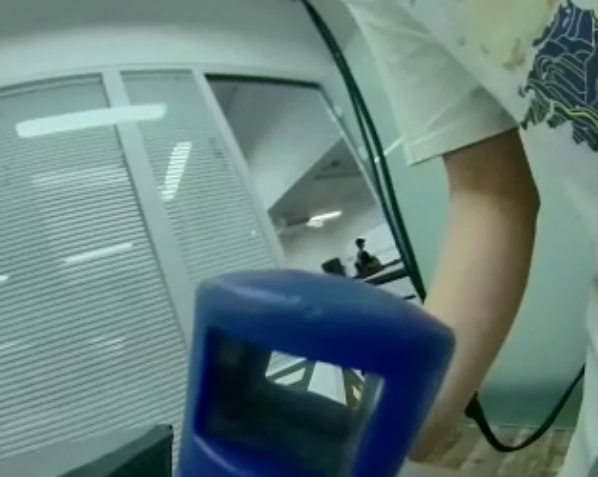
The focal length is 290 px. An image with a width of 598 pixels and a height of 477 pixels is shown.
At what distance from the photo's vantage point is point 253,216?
127.5 centimetres

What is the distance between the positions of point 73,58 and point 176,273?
1233 millimetres

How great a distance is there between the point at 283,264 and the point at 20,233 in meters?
1.059

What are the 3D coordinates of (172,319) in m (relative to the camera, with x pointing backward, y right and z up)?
(-0.911, -0.430, -0.282)

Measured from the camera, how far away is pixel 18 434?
0.475 meters

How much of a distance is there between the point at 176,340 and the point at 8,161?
986 mm

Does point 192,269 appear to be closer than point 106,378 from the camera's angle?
No

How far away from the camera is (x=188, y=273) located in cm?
100.1

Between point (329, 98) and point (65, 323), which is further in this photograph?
point (329, 98)

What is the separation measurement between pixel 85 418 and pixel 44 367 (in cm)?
21.9

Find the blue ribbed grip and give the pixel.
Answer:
(293, 447)

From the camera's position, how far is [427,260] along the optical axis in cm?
179.8

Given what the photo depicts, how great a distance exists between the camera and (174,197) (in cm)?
109.4

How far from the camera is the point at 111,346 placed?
76.2cm

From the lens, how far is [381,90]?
5.717 feet

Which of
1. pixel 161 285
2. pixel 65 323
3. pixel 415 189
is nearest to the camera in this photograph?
pixel 65 323

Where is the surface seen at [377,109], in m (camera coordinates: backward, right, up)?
(-1.803, 0.497, 0.780)

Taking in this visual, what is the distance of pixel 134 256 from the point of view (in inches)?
36.09
